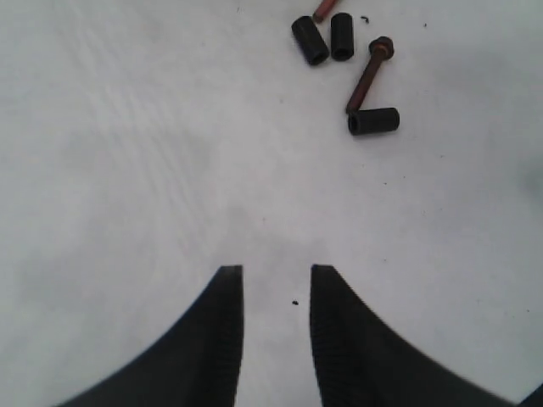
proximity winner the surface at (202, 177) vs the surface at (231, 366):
surface at (231, 366)
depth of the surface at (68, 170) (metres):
0.244
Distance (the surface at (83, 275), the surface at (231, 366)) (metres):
0.161
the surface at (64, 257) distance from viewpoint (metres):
0.227
